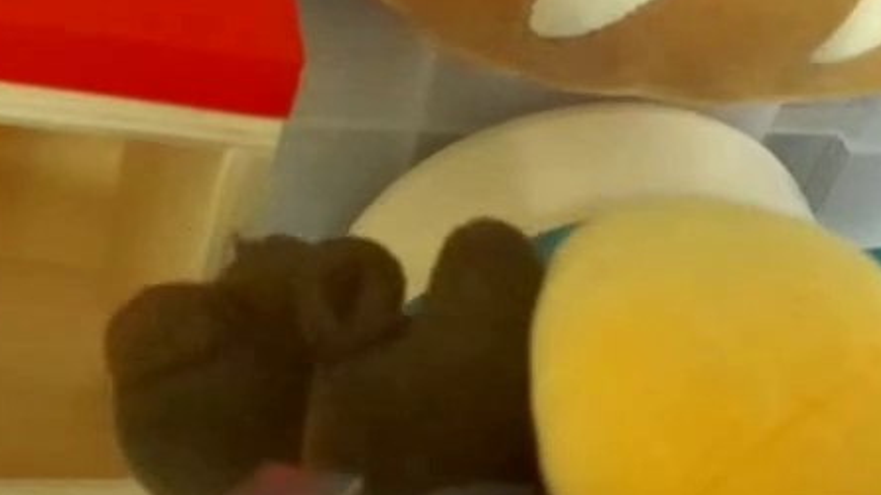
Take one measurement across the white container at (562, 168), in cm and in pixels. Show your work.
Real size ≈ 9.0 cm
Edge pixels: (350, 226), (765, 149)
Apparent size = √((765 − 350)² + (226 − 149)²) = 422 px
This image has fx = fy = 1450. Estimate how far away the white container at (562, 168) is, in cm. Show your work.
Depth = focal length × real size / apparent size = 1450 × 9.0 / 422 = 30.9 cm
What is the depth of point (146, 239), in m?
0.235
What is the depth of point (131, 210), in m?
0.264
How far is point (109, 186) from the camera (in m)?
0.289
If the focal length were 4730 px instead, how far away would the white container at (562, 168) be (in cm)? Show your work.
Depth = focal length × real size / apparent size = 4730 × 9.0 / 422 = 100.9 cm
